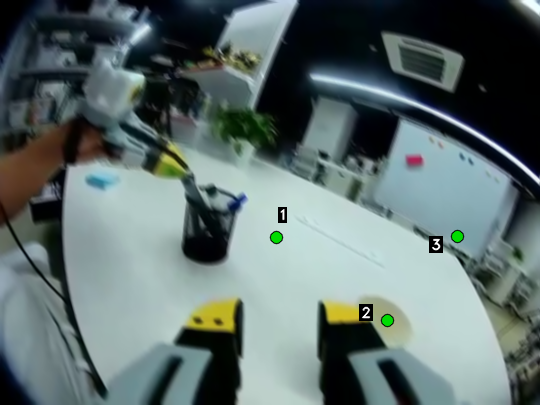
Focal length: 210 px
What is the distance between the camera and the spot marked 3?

It's about 85.4cm away.

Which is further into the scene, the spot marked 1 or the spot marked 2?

The spot marked 1 is further away.

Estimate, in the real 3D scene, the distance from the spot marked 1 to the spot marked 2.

About 32.7cm, straight-line.

